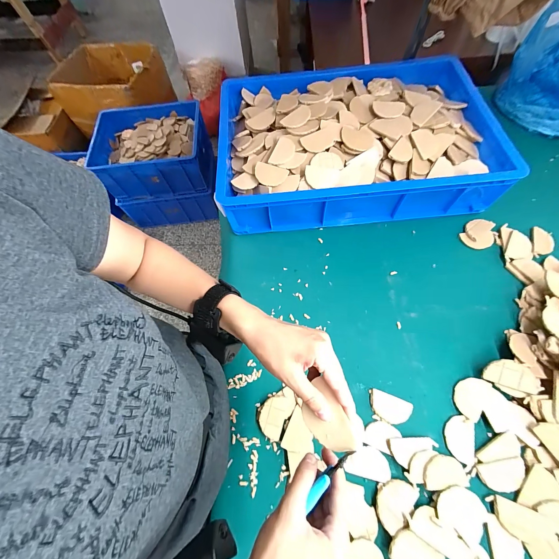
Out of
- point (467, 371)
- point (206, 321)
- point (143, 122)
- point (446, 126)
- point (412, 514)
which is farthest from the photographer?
point (143, 122)

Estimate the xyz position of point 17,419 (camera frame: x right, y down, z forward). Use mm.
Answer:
(-131, 70, 128)

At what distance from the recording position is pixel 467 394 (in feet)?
1.439

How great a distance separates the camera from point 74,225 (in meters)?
0.197

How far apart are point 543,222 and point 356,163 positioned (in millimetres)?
453

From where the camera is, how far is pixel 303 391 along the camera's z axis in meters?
0.248

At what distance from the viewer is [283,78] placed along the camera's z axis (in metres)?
0.673

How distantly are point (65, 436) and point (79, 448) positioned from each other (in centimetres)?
1.1

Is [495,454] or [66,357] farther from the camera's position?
[495,454]

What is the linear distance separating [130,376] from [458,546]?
1.645ft

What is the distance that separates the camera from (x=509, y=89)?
0.717 m

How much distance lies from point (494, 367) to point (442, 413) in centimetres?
11.8

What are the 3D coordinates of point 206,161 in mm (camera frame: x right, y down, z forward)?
(-394, -635, 1382)

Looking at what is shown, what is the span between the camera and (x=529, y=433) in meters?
0.402

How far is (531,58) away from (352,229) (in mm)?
709

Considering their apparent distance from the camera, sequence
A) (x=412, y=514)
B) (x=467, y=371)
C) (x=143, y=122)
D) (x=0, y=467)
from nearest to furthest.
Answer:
(x=0, y=467) → (x=412, y=514) → (x=467, y=371) → (x=143, y=122)

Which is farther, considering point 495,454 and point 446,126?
point 446,126

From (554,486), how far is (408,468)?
0.665ft

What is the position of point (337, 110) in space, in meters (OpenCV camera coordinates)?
(0.131, -0.381, 0.579)

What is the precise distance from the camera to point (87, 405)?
0.155 metres

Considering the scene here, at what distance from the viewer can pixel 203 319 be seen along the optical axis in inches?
11.41

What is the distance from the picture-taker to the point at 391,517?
375 mm

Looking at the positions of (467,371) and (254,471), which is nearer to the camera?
(254,471)
